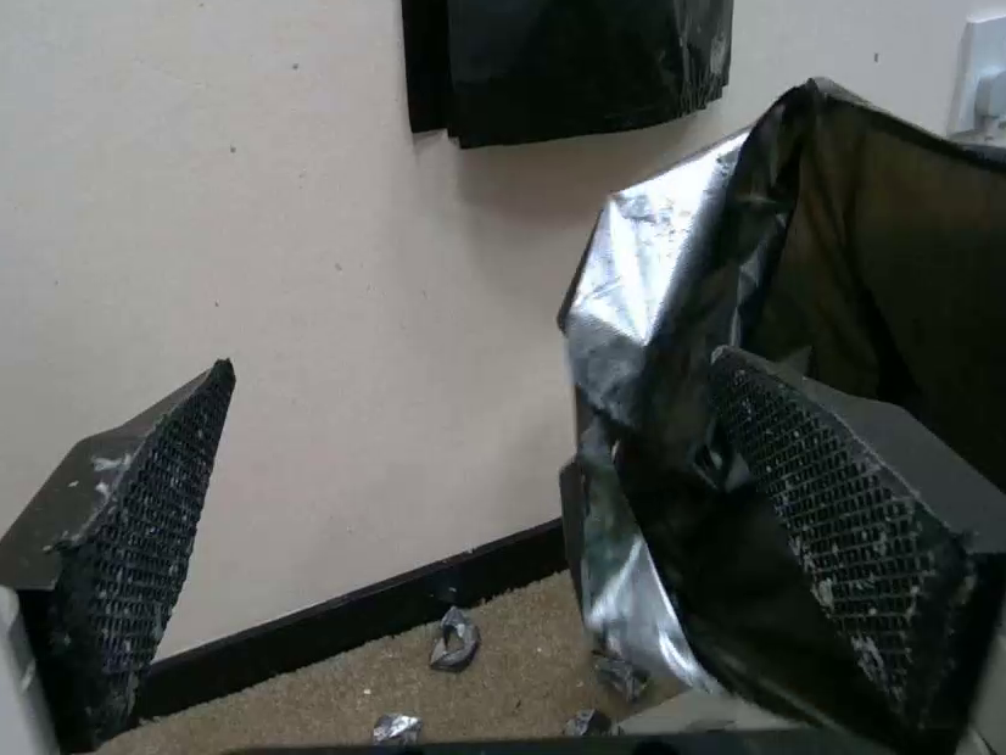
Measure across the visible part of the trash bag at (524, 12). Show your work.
Physical size ≈ 29.1 cm
Opposite edges: (402, 12), (731, 12)
Apparent size = 731 - 402 = 329 px
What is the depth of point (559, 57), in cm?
46.6
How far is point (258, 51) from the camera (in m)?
0.481
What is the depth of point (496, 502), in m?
0.666
